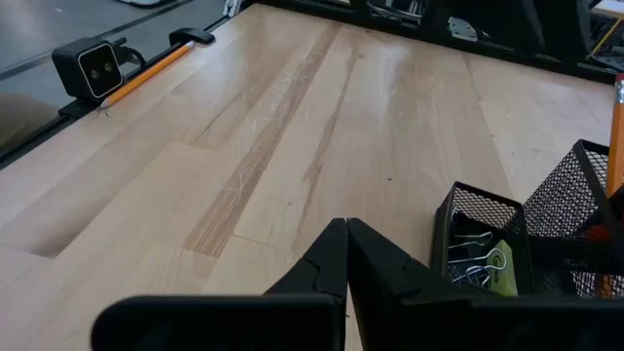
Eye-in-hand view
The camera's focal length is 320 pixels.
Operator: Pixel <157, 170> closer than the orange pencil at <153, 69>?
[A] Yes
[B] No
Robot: A
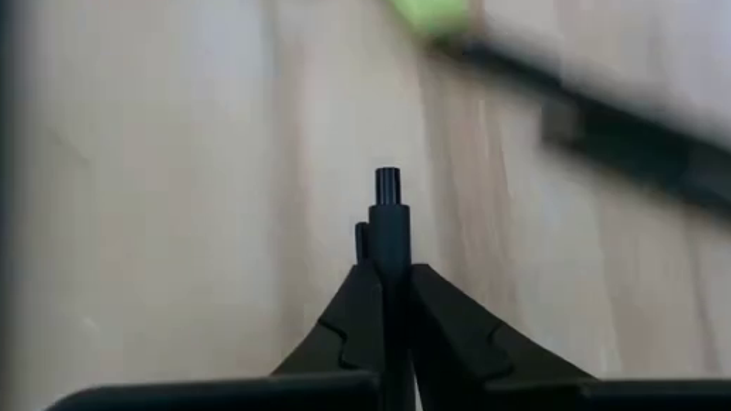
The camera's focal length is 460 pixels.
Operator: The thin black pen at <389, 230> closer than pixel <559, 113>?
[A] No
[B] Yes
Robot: B
